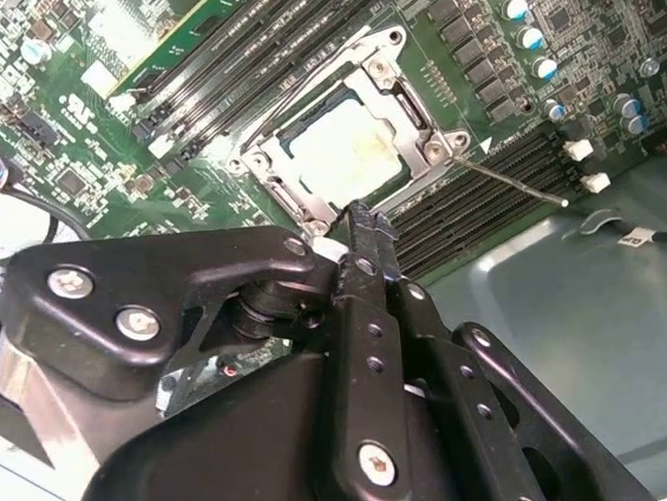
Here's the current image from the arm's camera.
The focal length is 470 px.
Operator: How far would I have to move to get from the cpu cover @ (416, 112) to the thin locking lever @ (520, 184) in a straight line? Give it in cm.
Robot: 6.4 centimeters
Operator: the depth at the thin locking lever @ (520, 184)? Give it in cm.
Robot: 23.1 centimeters
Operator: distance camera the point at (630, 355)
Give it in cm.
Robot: 16.7 centimeters
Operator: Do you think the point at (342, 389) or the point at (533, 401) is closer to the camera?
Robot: The point at (342, 389)
